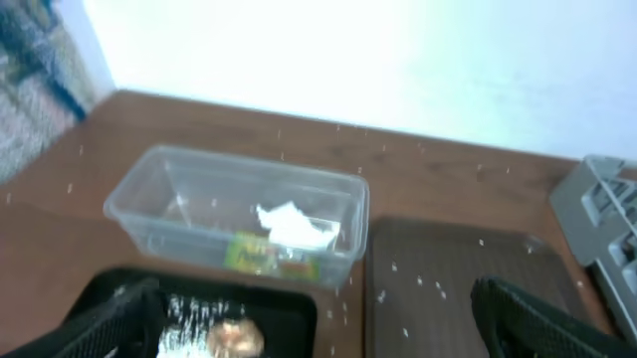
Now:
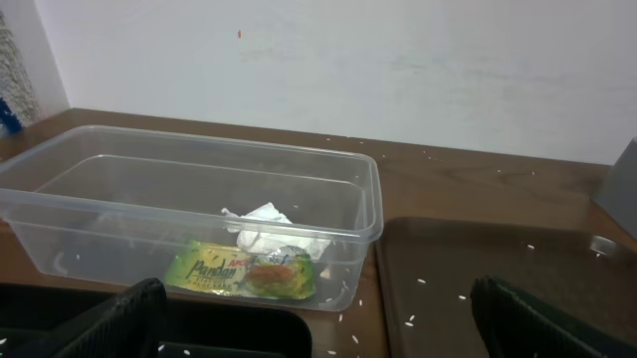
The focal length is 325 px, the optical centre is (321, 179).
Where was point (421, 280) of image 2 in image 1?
[394, 267]
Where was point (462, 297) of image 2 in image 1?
[420, 279]
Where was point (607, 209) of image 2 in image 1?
[555, 208]
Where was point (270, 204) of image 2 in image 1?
[290, 201]
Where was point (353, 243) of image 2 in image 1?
[346, 259]
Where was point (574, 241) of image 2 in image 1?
[516, 237]
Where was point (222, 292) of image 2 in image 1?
[260, 272]
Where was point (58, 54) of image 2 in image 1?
[104, 45]
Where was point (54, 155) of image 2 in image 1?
[140, 174]
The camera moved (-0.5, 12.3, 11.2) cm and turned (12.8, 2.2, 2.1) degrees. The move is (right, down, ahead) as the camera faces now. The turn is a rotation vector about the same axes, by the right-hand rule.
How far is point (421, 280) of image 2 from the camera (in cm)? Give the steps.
Match in image 1: (394, 267)
Lens distortion: small
With the camera's turn undone = (394, 267) rotated by (-12.8, -2.2, -2.1) degrees = (392, 347)
Disparity in y = 347 − 280 = 67 px
Pixels from centre = 347 − 179 = 168 px
Depth = (focal length × move down − pixels from centre × move ahead) / disparity = (325 × 12.3 − 168 × 11.2) / 67 = (3997.5 − 1881.6) / 67 = 2115.9 / 67 = 31.6 cm
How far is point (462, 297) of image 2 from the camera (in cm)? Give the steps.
Match in image 1: (420, 279)
Lens distortion: small
With the camera's turn undone = (420, 279) rotated by (-12.8, -2.2, -2.1) degrees = (421, 360)
Disparity in y = 360 − 297 = 63 px
Pixels from centre = 360 − 179 = 181 px
Depth = (focal length × move down − pixels from centre × move ahead) / disparity = (325 × 12.3 − 181 × 11.2) / 63 = (3997.5 − 2027.2) / 63 = 1970.3 / 63 = 31.3 cm
